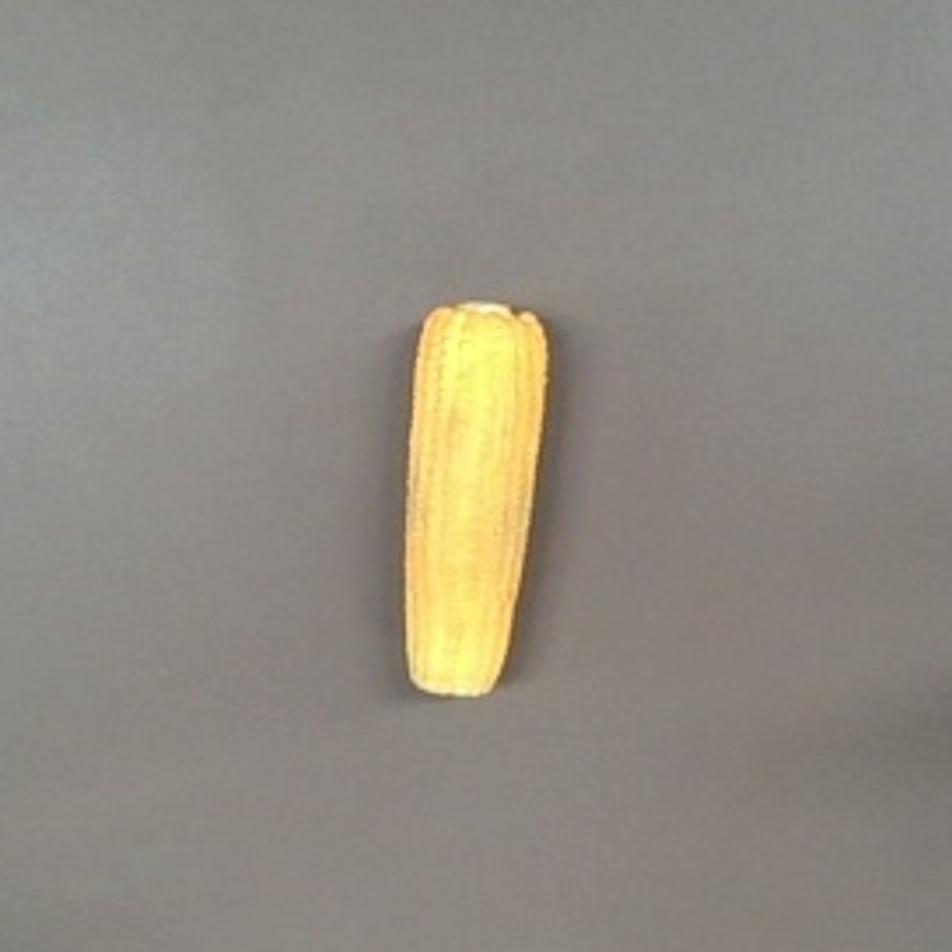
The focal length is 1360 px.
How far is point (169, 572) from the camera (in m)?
0.58
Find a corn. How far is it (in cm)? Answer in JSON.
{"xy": [481, 495], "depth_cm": 52.2}
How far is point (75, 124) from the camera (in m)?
0.54
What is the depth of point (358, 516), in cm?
57.4
